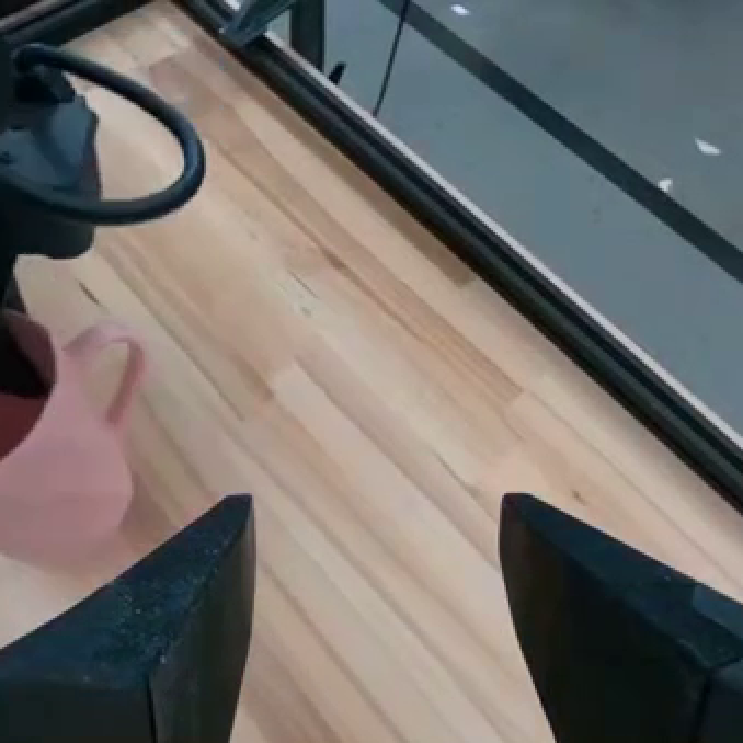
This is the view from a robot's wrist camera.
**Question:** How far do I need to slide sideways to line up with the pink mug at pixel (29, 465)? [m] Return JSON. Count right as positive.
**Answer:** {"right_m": -0.121}

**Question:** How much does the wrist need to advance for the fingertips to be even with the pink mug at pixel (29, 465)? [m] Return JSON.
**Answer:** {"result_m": 0.148}

